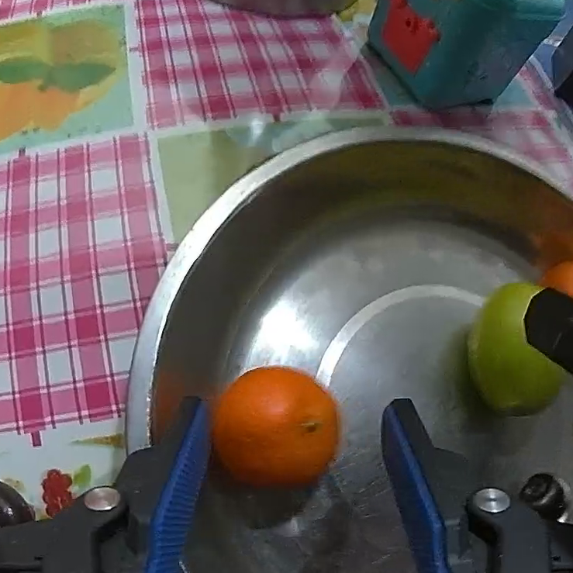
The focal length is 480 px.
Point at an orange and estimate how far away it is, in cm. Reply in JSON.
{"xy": [276, 426], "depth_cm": 12.6}
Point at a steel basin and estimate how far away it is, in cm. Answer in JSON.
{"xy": [206, 273], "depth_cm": 15.4}
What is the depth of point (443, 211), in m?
0.205
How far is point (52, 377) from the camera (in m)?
0.157
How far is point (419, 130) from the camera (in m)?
0.190
